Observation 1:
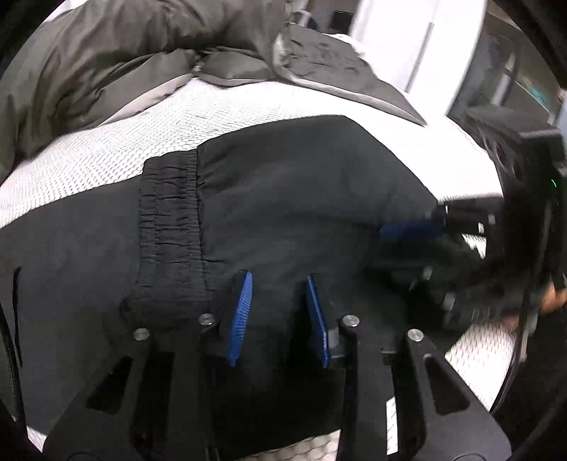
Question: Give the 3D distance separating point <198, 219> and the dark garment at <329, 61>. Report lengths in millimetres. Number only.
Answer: 872

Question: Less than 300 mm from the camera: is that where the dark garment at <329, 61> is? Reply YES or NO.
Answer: NO

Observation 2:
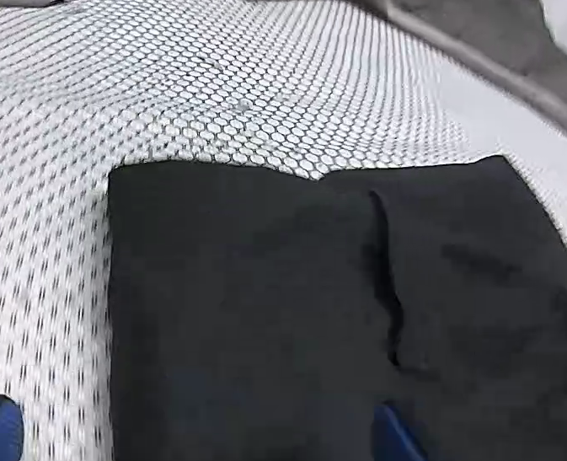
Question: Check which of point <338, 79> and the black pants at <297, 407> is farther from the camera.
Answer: point <338, 79>

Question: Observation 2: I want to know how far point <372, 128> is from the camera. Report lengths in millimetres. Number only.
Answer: 428

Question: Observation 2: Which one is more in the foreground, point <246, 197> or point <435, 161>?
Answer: point <246, 197>

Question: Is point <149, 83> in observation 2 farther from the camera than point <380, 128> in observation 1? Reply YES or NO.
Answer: NO

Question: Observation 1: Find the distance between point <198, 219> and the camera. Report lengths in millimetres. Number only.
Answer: 172

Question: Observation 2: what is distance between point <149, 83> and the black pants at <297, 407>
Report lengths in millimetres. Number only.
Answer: 272

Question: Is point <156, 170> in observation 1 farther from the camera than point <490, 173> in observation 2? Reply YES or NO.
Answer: NO

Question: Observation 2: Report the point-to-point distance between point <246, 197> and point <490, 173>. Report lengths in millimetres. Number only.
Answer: 194

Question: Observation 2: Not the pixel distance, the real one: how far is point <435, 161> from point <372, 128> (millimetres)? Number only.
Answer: 64

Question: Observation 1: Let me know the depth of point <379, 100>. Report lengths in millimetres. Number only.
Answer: 538

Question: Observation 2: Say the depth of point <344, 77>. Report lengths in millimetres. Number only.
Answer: 480

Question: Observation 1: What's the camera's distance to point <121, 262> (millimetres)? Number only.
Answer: 140

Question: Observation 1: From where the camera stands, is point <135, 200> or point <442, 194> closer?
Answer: point <135, 200>

